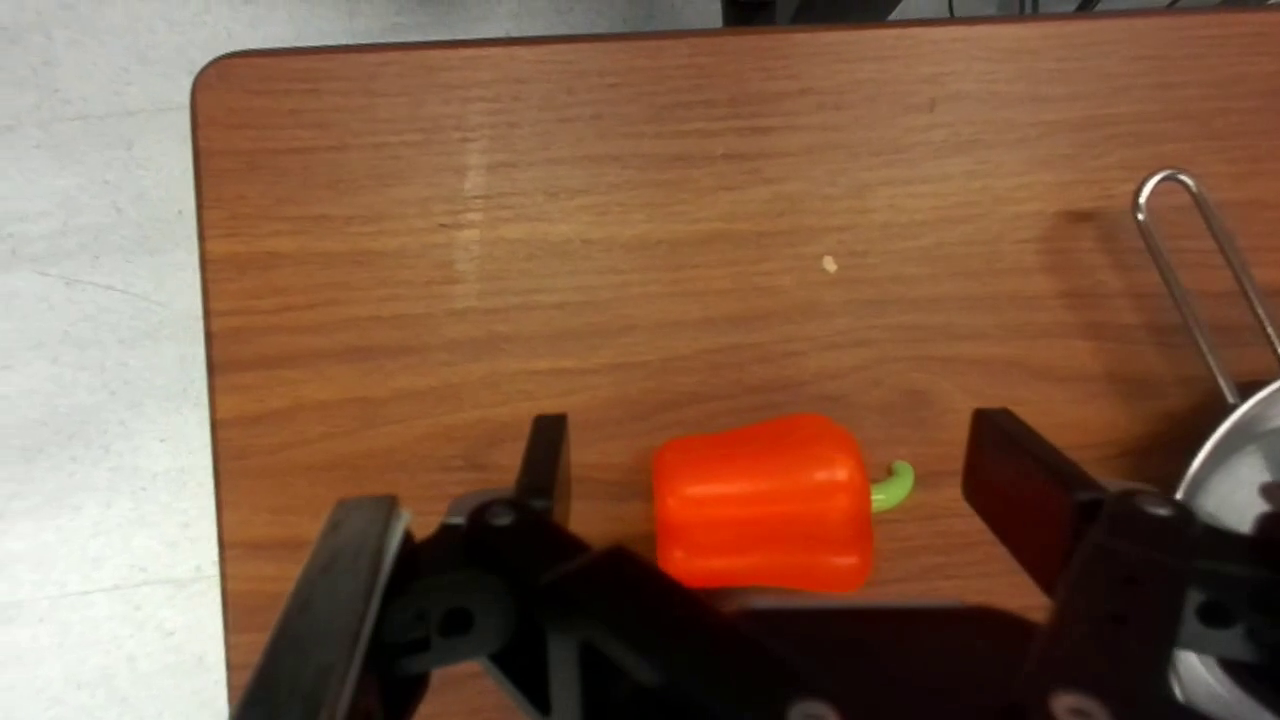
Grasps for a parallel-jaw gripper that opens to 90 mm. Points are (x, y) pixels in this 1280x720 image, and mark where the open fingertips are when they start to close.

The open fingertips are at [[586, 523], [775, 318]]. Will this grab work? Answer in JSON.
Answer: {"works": false, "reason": "slips"}

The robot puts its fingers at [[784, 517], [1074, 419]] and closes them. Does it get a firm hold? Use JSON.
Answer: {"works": false, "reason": "finger_hits_object"}

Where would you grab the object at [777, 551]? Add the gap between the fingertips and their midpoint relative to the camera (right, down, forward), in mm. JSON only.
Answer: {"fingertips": [[662, 594], [851, 390]], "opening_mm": 74, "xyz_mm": [32, 35, 194]}

